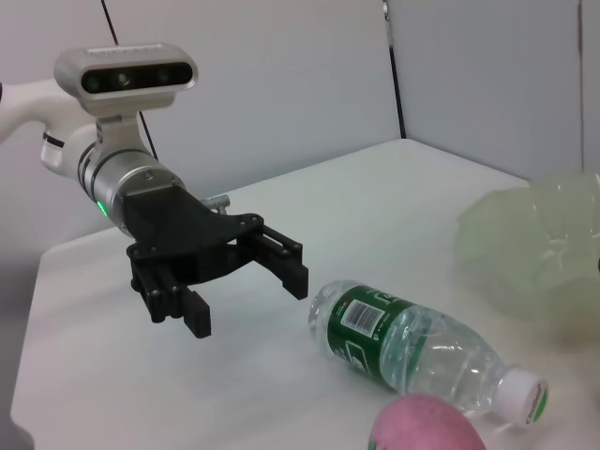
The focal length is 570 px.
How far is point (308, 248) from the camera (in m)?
0.66
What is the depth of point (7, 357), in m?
0.89
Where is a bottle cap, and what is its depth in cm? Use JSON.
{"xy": [521, 394], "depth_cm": 33.2}
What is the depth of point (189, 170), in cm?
91.4
